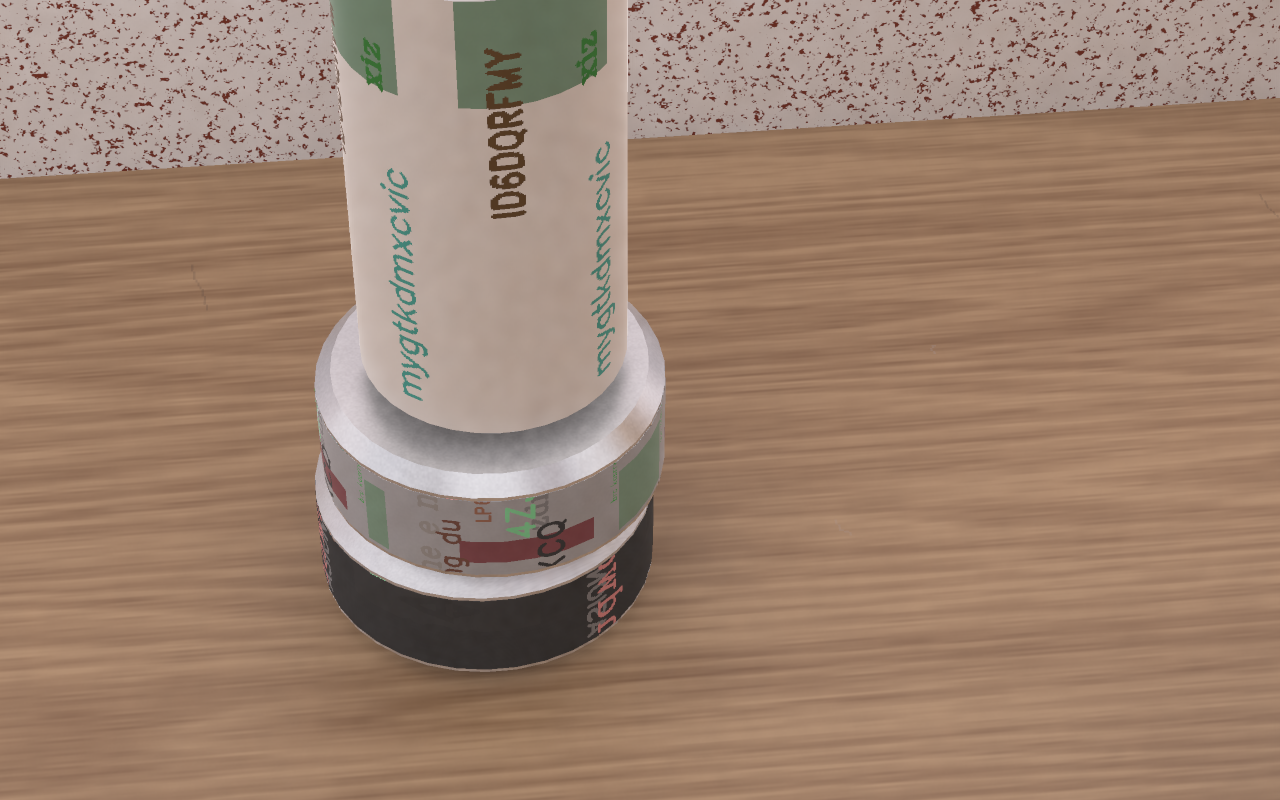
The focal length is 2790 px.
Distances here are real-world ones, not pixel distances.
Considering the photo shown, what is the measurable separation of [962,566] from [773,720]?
0.072m

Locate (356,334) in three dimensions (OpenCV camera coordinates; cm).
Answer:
(-6.9, -1.6, 68.1)

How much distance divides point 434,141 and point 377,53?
0.023 metres

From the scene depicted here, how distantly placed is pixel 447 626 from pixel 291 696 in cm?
4.4

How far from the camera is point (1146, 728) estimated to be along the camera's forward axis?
68.3 cm

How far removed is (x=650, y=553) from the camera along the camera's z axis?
0.711 meters

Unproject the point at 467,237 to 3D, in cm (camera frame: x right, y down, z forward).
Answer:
(-3.7, -3.5, 60.6)

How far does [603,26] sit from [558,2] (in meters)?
0.018

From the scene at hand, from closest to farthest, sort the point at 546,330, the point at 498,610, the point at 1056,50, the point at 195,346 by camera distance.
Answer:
the point at 546,330, the point at 498,610, the point at 195,346, the point at 1056,50

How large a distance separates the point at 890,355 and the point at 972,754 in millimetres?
142

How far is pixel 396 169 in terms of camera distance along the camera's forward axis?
600 mm

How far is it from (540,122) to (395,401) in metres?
0.094

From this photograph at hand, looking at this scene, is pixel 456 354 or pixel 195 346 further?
pixel 195 346

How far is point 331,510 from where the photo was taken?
2.260 feet

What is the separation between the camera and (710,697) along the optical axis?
689mm

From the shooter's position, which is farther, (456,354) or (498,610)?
(498,610)

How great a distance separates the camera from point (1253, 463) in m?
0.749

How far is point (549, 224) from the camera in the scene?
1.997 ft

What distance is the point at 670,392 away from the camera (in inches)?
30.24

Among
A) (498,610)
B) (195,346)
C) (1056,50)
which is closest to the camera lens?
(498,610)

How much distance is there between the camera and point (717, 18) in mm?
821

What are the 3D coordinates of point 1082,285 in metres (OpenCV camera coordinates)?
(0.127, -0.033, 0.801)
